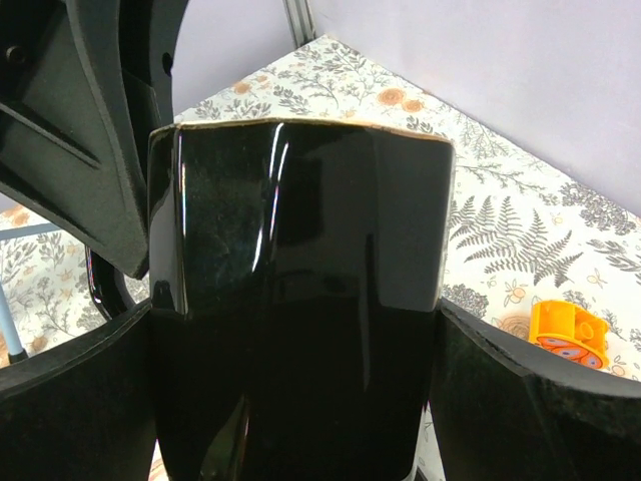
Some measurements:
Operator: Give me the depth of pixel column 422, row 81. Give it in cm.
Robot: 62.3 centimeters
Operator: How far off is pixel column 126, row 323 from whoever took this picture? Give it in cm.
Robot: 10.6 centimeters
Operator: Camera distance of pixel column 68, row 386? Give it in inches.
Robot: 2.9 inches
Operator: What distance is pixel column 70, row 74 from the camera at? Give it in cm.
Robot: 13.2 centimeters
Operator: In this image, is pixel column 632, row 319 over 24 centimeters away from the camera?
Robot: yes
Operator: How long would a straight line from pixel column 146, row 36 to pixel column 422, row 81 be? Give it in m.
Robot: 0.536 meters
